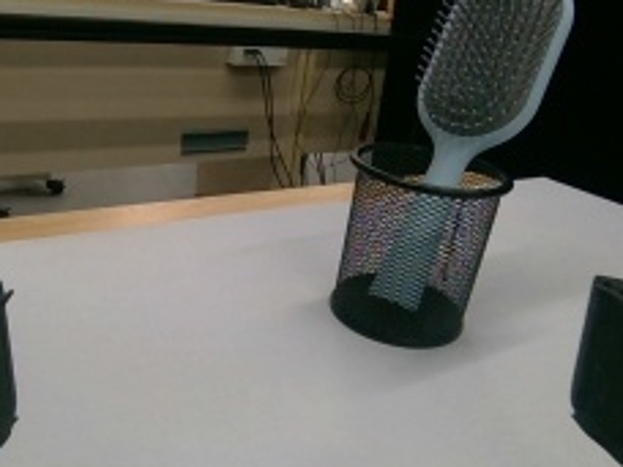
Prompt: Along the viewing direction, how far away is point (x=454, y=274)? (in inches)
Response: Estimated at 13.4 inches.

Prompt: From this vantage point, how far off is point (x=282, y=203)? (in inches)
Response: Around 24.2 inches.

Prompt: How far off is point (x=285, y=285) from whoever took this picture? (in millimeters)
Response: Roughly 401 millimeters from the viewpoint.

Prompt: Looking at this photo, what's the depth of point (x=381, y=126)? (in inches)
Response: About 67.7 inches from the camera.

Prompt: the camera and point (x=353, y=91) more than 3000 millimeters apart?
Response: No.

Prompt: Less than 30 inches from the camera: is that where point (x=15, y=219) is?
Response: Yes.

